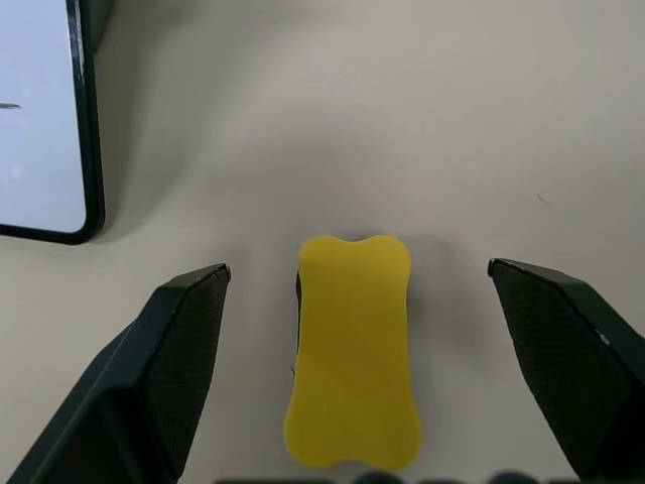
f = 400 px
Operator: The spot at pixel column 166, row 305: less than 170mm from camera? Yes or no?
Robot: yes
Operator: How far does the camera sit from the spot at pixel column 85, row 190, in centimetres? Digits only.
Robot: 13.2
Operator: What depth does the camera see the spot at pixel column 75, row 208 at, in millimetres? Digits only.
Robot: 135
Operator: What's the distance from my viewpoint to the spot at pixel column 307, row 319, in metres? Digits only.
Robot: 0.121
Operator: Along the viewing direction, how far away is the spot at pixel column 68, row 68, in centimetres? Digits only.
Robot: 12.2
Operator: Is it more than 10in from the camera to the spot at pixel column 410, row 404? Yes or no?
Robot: no
